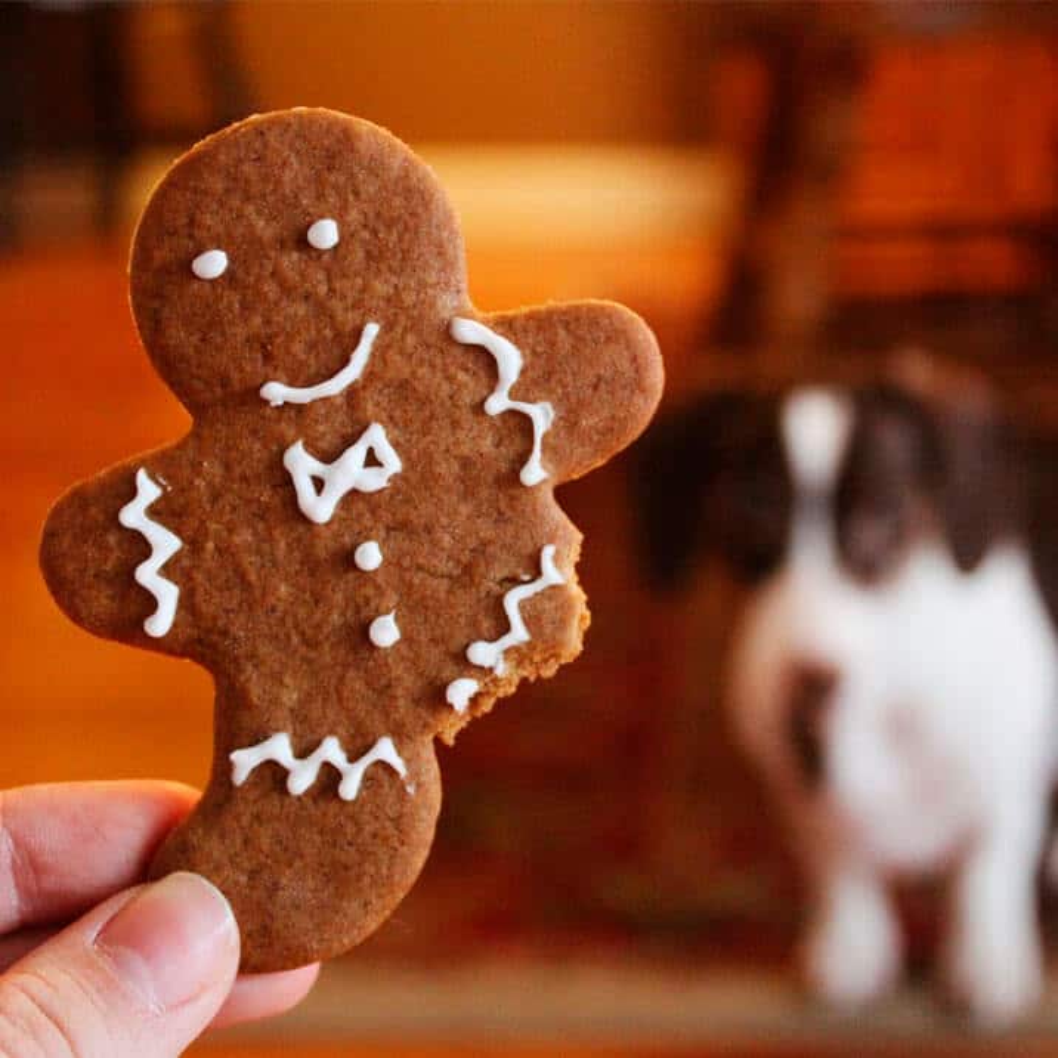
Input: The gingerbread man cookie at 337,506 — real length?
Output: approximately 10.1 centimeters
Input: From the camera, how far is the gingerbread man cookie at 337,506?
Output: approximately 27.6 centimeters
